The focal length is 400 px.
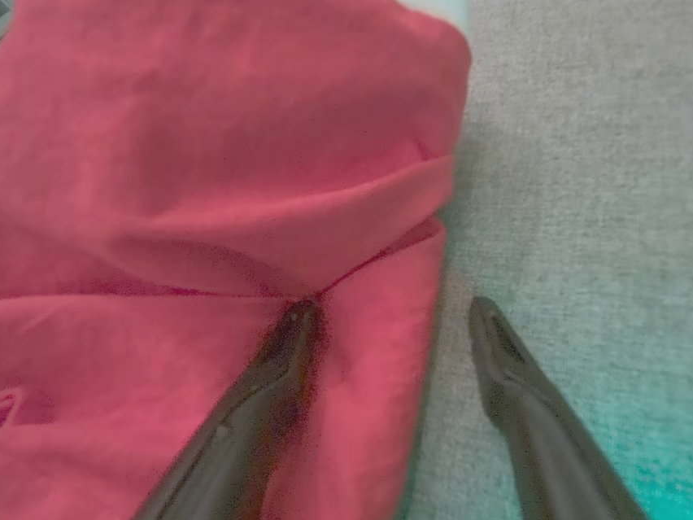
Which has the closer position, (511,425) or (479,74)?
(511,425)

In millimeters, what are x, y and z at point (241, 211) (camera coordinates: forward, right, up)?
(88, -22, 10)

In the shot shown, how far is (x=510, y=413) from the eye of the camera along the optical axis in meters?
0.07

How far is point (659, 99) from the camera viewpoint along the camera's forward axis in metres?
0.10

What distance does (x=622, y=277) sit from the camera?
0.08m

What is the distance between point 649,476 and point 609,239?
0.168 ft

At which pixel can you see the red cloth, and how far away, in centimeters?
[150, 157], 8.4 centimeters

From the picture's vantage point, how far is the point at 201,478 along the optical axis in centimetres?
6.2

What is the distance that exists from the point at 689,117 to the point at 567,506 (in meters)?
0.10

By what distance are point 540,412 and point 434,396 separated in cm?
2.7

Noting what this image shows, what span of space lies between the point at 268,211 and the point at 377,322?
0.03 meters

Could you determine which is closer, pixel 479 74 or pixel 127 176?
pixel 127 176

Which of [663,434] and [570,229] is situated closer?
[663,434]

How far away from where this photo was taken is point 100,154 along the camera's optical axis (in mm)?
84

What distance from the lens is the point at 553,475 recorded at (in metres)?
0.06

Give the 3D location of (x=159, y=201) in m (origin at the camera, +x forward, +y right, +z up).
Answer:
(0.086, -0.038, 0.012)

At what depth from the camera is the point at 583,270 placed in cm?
8.8

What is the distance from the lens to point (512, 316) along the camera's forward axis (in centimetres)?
9.1
